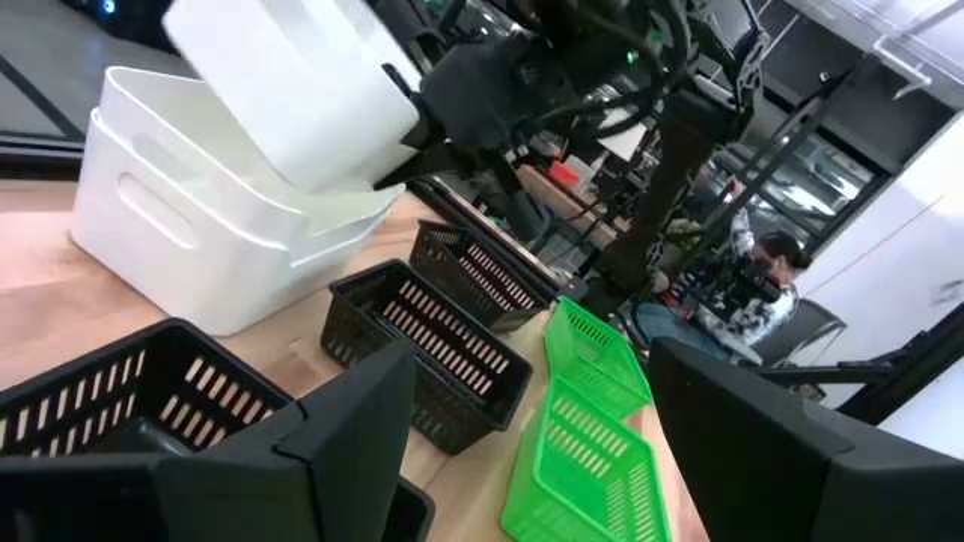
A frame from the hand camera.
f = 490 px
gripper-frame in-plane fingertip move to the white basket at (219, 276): 0.164 m left, 0.040 m down.
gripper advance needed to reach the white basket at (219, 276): 0.164 m.
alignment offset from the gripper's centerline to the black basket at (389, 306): 0.095 m left, 0.114 m down.
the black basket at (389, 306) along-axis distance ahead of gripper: 0.291 m.
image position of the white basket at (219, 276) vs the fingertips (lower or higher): Higher.
